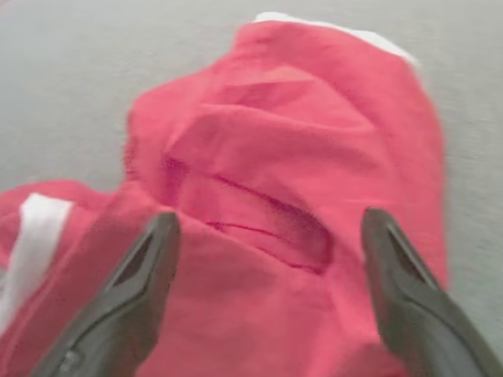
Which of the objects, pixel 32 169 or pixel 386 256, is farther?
pixel 32 169

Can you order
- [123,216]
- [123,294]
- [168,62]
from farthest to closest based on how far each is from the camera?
1. [168,62]
2. [123,216]
3. [123,294]

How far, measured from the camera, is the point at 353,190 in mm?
171

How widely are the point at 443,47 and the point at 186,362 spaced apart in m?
0.272

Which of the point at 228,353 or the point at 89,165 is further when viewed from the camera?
the point at 89,165

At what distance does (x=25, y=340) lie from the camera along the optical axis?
0.157 m

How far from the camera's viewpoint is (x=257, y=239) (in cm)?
18.6

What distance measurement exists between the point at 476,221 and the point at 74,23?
40.6cm

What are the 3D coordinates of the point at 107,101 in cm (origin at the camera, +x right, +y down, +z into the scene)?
(-10.7, -6.5, 33.8)

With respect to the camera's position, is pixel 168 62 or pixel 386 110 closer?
pixel 386 110

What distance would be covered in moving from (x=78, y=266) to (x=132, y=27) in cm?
31.8

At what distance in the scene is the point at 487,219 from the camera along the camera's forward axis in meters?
0.213

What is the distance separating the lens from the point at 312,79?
201 millimetres

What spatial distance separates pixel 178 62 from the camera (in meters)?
0.354

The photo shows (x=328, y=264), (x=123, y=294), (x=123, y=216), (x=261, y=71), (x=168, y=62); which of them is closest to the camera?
(x=123, y=294)

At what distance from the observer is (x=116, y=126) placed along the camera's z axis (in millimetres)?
316

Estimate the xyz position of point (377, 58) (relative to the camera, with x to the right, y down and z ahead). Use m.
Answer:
(0.061, -0.063, 0.216)

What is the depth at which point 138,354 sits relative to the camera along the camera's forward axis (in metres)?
0.083

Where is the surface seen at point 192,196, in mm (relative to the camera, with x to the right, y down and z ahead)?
(-25, 4, 198)

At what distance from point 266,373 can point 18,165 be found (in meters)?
0.242

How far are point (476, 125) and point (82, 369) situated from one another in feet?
0.817

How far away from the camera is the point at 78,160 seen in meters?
0.301

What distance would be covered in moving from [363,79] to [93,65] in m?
0.256
